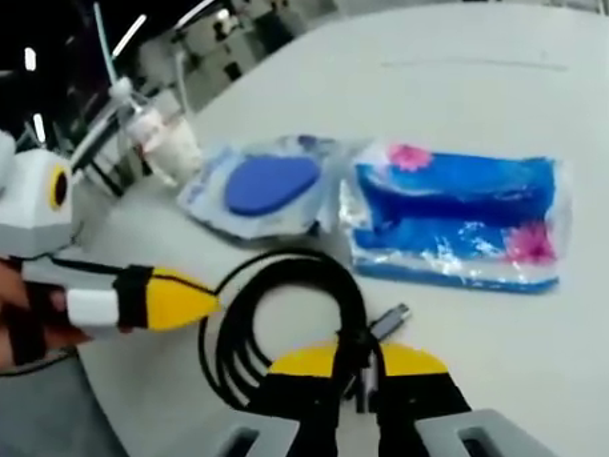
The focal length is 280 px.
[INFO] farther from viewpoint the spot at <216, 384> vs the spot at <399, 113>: spot at <399, 113>
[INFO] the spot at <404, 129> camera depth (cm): 24
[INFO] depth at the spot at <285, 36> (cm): 283
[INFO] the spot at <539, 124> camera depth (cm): 17
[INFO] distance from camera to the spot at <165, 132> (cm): 33
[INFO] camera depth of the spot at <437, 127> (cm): 22
